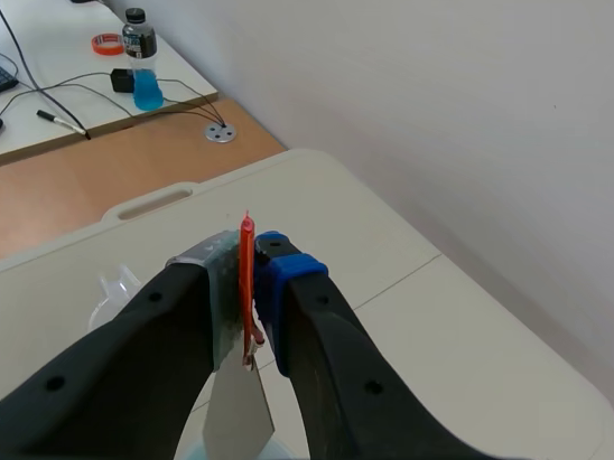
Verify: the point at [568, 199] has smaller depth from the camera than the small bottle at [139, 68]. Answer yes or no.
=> yes
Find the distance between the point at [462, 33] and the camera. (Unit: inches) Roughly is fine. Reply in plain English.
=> The camera is 23 in from the point at [462, 33].
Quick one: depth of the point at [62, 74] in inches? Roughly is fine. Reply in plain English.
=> 43 in, roughly.
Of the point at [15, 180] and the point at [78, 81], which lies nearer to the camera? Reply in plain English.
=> The point at [15, 180] is in front.
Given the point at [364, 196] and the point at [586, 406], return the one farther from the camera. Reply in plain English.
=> The farther one is the point at [364, 196].
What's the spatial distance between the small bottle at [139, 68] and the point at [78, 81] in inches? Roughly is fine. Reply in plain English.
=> I'd say 8 in.
